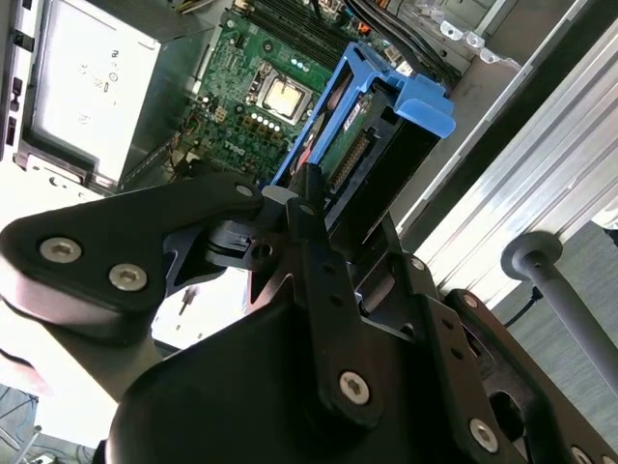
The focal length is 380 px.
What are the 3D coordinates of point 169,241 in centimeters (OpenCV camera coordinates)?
(-3.1, 0.3, 8.7)

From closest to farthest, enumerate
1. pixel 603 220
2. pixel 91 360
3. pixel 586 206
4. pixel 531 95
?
pixel 91 360, pixel 531 95, pixel 586 206, pixel 603 220

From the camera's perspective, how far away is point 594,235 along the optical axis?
154.2 cm

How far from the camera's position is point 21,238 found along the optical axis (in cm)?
6.5

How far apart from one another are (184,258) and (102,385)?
4.2cm

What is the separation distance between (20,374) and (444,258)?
54.0 cm

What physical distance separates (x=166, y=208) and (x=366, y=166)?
0.077m

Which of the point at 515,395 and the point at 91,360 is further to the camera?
the point at 515,395

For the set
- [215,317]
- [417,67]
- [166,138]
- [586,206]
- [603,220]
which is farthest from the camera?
[603,220]

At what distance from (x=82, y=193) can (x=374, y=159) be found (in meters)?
0.290

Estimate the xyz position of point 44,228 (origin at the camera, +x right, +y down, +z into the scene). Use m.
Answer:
(-0.048, 0.000, 0.069)

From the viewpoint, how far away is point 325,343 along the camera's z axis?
70 millimetres

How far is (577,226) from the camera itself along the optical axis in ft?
1.694

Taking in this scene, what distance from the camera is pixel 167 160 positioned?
0.441 m

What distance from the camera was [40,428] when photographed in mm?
2132

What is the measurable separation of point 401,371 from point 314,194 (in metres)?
0.069

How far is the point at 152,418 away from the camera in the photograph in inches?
2.06

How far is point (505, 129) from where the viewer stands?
0.918 feet

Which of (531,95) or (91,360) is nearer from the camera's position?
(91,360)

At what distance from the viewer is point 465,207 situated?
1.660 ft

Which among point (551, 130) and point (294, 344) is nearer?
point (294, 344)

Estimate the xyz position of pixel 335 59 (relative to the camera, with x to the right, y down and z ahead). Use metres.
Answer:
(0.029, -0.179, 0.401)

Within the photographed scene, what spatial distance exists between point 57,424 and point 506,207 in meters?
2.534
